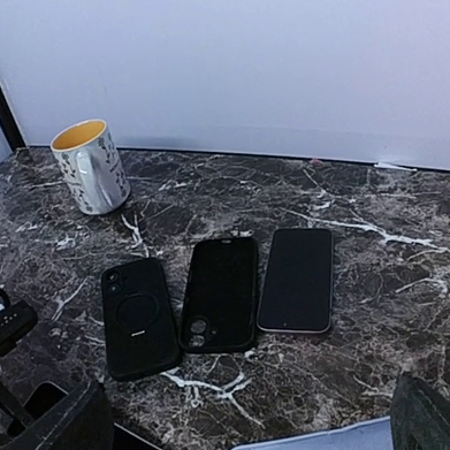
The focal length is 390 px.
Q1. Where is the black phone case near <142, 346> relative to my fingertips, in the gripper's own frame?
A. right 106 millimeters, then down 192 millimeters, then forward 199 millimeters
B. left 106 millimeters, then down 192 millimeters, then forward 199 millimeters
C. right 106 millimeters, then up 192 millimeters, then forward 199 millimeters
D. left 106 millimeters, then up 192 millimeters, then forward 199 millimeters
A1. B

